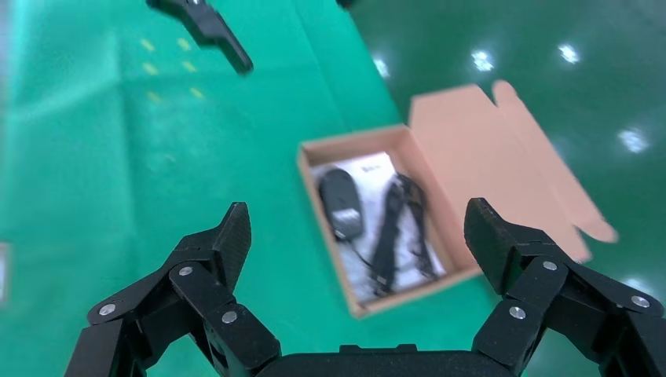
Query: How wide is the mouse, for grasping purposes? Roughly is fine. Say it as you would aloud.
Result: five centimetres
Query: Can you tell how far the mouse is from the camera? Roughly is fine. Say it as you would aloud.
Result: forty-nine centimetres
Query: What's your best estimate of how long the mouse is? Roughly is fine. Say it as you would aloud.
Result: ten centimetres
